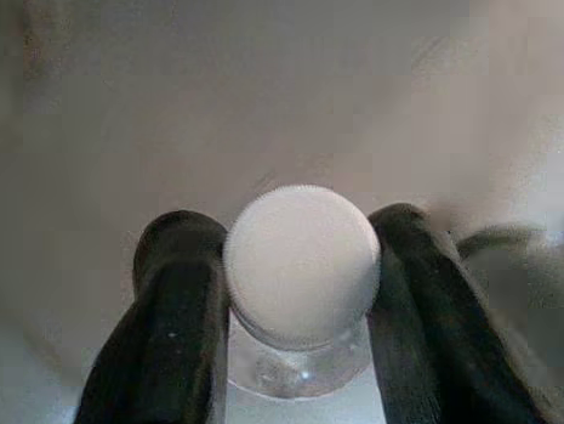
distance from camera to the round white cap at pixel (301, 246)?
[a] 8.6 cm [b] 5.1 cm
[a] 8.6 cm
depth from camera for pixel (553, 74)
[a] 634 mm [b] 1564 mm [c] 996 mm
[a] 634 mm
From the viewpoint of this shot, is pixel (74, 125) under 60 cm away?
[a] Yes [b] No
[b] No
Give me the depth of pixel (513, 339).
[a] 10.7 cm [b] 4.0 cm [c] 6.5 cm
[c] 6.5 cm
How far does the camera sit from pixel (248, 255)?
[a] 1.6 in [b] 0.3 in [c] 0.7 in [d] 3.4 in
[d] 3.4 in
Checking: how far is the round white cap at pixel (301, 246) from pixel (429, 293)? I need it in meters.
0.024 m.
